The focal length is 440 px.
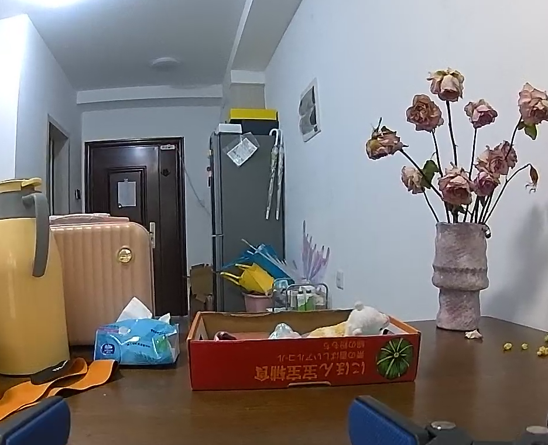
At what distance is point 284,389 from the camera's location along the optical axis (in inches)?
21.65

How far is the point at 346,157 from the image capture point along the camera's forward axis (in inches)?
85.78

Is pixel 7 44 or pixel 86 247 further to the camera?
pixel 7 44

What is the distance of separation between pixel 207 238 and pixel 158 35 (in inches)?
93.63

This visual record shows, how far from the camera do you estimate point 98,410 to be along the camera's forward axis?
17.92 inches

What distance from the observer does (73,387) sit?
52.2 centimetres

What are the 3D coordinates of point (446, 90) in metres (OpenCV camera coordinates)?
(0.349, -0.273, 0.806)

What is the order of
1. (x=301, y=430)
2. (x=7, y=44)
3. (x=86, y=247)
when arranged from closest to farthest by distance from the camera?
(x=301, y=430) < (x=86, y=247) < (x=7, y=44)

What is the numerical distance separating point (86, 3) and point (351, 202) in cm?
237.0

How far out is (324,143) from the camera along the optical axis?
2498 mm

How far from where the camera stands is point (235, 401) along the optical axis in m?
0.502

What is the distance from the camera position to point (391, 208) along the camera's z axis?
170.9 cm

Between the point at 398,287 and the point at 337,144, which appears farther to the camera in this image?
the point at 337,144

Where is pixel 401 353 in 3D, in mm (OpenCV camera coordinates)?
(181, 176, 572)

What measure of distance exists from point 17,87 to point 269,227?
86.07 inches

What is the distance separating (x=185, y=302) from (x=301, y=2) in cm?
350.6

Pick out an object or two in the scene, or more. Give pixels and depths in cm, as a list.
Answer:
- yellow jug [23, 279]: 56.4 cm
- white plush animal [366, 319]: 62.2 cm
- red cardboard box [302, 363]: 55.5 cm

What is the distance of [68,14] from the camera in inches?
111.03
